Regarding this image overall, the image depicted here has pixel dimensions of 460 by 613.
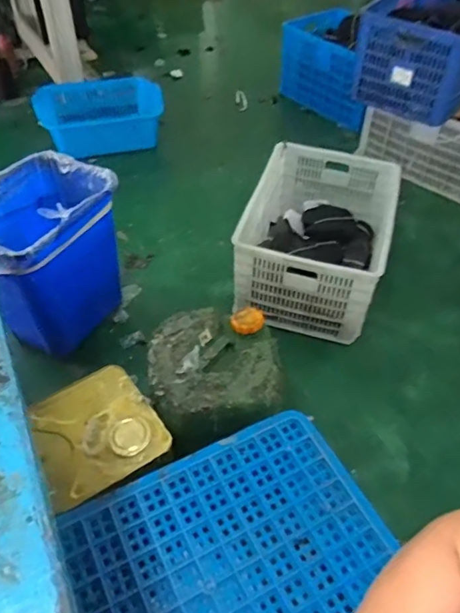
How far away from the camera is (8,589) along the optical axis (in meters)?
0.367

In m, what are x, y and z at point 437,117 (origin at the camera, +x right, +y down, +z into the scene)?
(0.804, -0.728, 1.893)

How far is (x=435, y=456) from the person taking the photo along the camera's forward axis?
1.236m

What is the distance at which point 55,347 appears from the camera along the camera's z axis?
1.416 m

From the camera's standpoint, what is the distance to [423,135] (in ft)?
6.565

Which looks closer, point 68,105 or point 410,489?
point 410,489

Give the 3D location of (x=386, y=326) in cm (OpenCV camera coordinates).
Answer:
(47.3, 6.1, 146.2)

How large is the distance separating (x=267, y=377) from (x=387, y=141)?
5.215 ft

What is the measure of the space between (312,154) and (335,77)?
0.997 meters

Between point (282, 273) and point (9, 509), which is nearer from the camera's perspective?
point (9, 509)

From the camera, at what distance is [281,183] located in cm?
185.2

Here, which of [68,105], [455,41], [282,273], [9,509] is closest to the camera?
[9,509]

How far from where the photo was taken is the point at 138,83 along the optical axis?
2.342 metres

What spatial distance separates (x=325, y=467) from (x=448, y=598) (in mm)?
589

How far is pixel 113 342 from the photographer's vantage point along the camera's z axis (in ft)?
4.940

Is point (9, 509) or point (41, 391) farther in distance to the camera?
point (41, 391)

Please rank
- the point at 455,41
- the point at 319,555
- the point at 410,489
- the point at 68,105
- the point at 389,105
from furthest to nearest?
the point at 68,105
the point at 389,105
the point at 455,41
the point at 410,489
the point at 319,555

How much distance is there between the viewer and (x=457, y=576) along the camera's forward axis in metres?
0.302

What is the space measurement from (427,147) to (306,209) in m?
0.619

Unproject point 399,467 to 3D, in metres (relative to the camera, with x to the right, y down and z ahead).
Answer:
(0.442, 0.419, 1.243)

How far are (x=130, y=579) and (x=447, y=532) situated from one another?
0.595 metres

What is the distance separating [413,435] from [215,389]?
62.0 centimetres

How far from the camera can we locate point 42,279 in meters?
1.217
